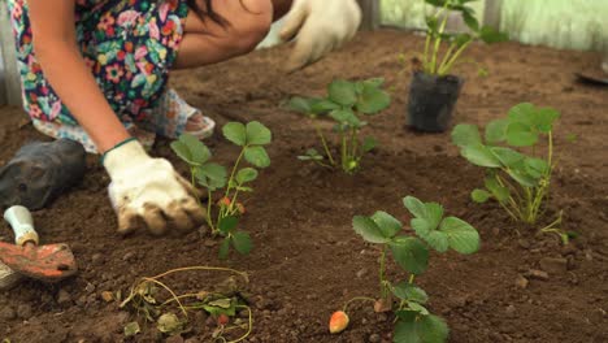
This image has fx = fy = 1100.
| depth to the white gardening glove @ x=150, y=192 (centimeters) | 181 |
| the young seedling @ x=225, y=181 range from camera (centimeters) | 181 |
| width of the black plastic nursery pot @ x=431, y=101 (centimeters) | 13 |
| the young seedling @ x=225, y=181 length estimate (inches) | 9 |
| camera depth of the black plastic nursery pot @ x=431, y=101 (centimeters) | 240 |
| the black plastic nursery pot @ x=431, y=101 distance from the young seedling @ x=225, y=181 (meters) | 0.74 |
